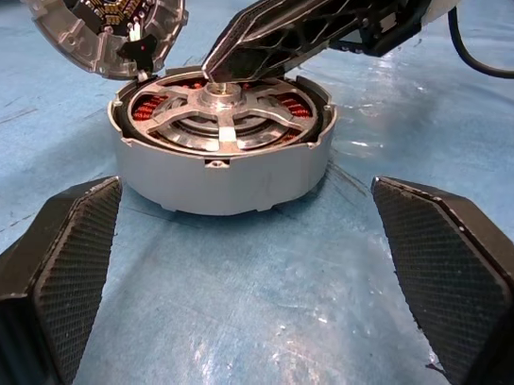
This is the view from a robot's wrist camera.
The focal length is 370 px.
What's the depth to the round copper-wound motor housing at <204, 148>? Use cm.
Around 13.4 centimetres.

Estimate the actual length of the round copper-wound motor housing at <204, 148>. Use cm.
Around 7.8 centimetres.

